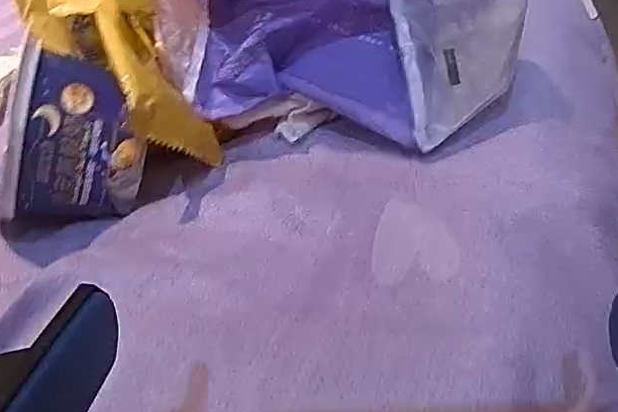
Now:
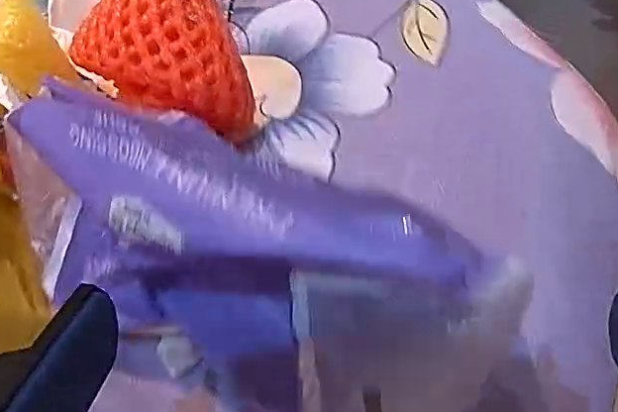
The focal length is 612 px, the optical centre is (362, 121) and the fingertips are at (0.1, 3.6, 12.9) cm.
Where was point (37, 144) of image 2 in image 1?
out of view
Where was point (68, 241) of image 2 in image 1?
[202, 56]
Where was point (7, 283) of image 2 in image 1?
[162, 79]
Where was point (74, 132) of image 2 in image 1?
out of view
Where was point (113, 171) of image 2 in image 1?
out of view
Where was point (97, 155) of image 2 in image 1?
out of view
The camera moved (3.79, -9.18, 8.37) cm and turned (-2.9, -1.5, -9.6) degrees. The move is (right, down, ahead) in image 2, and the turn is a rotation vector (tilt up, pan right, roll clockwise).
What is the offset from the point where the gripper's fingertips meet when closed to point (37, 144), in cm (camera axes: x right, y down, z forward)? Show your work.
Same point in image 1: out of view, so can't triangulate
Depth ~ 15.3 cm
Right of the camera ~ -9.1 cm
Down from the camera ~ 0.6 cm
From the fingertips = (right, down, depth) - fingertips = (-9.1, 0.6, 15.3) - (0.1, 3.6, 12.9) = (-9.2, -3.0, 2.4) cm
Between the fingers? no
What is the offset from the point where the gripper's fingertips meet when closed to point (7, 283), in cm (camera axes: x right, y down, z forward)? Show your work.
Same point in image 1: (162, 79)
Lens distortion: too large to triangulate
Depth ~ 15.9 cm
Right of the camera ~ -10.9 cm
Down from the camera ~ 5.0 cm
From the fingertips = (right, down, depth) - fingertips = (-10.9, 5.0, 15.9) - (0.1, 3.6, 12.9) = (-11.0, 1.4, 3.0) cm
Between the fingers? no
